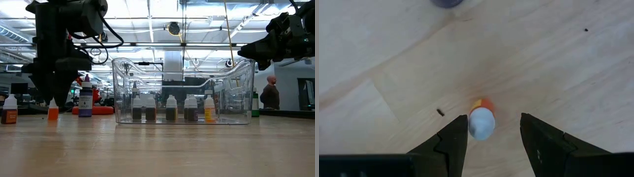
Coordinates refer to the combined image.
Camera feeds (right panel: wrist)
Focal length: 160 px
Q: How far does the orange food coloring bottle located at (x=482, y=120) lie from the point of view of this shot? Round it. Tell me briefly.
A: 10 cm from the camera.
